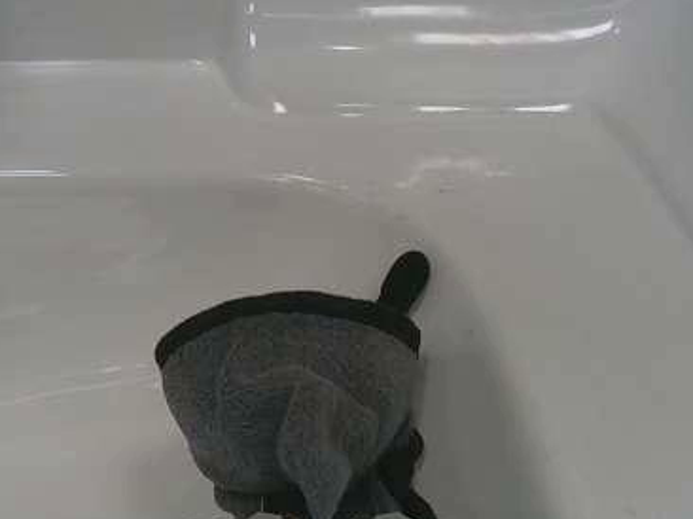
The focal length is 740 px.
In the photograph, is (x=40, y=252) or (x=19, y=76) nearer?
(x=40, y=252)

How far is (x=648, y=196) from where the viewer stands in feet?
1.00

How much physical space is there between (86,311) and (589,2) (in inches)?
10.74

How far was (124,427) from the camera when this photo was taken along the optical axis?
326 millimetres

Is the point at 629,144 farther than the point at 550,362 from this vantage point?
Yes

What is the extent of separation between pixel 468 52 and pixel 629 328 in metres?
0.17

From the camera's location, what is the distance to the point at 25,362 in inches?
12.97

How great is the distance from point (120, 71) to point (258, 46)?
0.228 ft

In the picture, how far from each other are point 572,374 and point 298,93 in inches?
7.41

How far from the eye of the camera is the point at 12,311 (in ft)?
1.05

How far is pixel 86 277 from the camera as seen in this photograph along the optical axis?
0.32 meters

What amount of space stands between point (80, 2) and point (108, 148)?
0.271 ft

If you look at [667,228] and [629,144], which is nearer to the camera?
[667,228]

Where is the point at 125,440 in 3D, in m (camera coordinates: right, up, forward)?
(-0.100, -0.082, 0.322)

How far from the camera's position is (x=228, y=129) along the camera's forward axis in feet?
1.09

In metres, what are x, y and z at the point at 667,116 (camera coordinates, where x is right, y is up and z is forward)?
(0.135, 0.059, 0.332)

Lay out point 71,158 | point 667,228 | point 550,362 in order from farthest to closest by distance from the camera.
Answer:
point 71,158, point 667,228, point 550,362

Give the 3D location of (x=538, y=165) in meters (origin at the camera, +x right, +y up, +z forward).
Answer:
(0.079, 0.038, 0.319)

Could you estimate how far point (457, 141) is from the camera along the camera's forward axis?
1.090ft

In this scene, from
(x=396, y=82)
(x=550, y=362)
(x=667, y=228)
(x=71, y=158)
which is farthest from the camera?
(x=396, y=82)

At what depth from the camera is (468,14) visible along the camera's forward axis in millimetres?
363

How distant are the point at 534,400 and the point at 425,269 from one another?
6.8cm

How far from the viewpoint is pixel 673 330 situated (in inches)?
9.54
